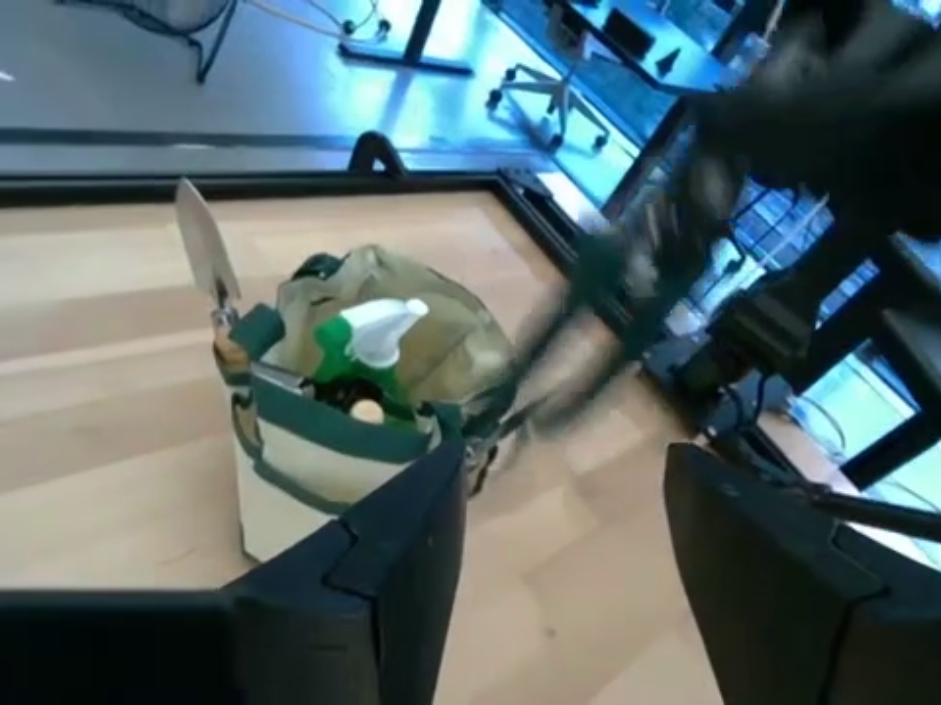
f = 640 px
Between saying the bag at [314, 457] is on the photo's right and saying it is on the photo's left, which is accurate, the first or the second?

the second

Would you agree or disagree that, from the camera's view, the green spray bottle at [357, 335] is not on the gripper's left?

disagree

